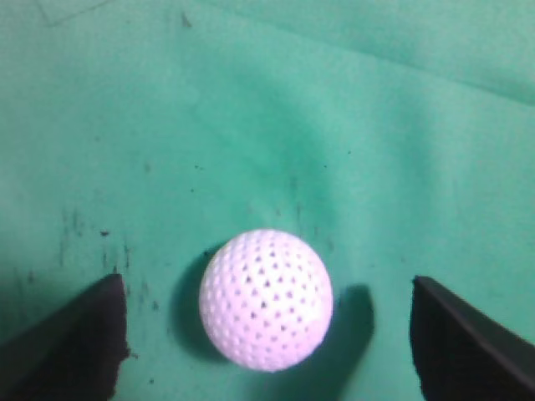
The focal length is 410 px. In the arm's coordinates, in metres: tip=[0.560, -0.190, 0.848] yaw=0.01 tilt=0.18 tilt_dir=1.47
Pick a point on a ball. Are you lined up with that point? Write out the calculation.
Ball: pixel (266, 299)
Going straight down, the gripper lands at: (265, 271)
Error right in the picture ≈ 0.000 m
Error up in the picture ≈ -0.004 m
Picture right, in the arm's axes = (cos(yaw), sin(yaw)) = (cos(0.01), sin(0.01)) = (1.000, 0.010)
Picture up, in the arm's axes = (-sin(yaw), cos(yaw)) = (-0.010, 1.000)
Move = error right × picture right + error up × picture up = 0.000 × (1.000, 0.010) + (-0.004) × (-0.010, 1.000) = (0.000, -0.004) m
Target = tip + move = (0.560, -0.190) + (0.000, -0.004) = (0.560, -0.194) m
Length of the move = √(0.000² + (-0.004)²) = 0.004 m
Lined up (within 0.02 m)? 0.004 < 0.02, so yes
